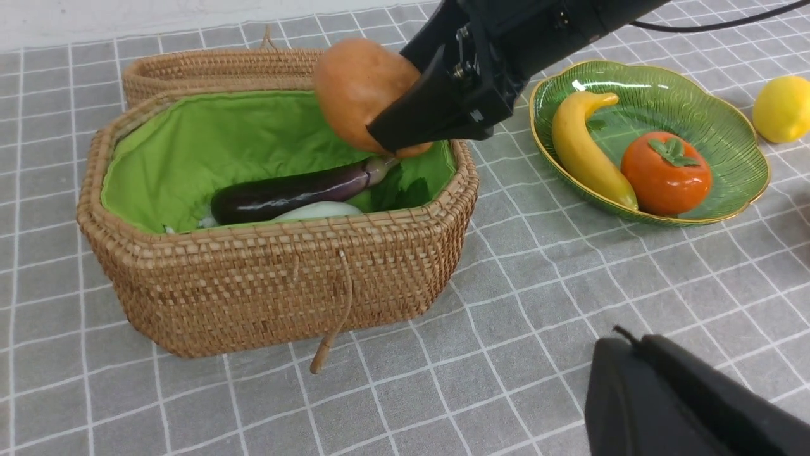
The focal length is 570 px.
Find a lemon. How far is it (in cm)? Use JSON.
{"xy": [781, 107], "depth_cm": 67.8}
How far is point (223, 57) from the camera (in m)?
0.61
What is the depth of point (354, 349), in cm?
46.6
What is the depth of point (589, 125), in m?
0.69
